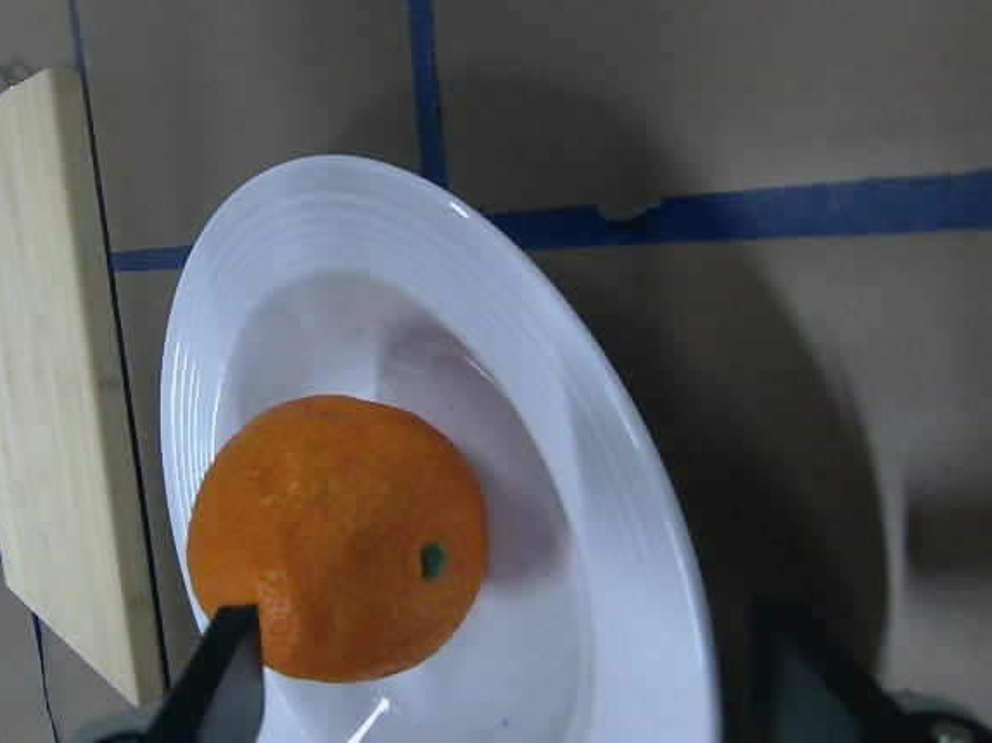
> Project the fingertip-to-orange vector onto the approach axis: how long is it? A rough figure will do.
about 2 cm
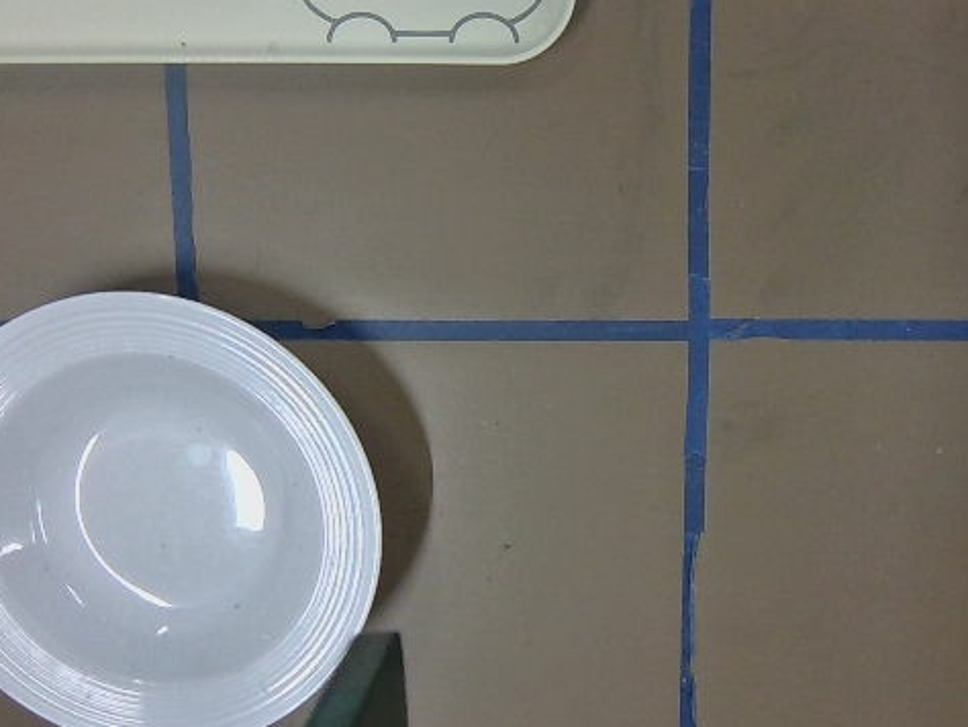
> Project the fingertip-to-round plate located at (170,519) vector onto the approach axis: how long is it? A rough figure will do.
about 30 cm
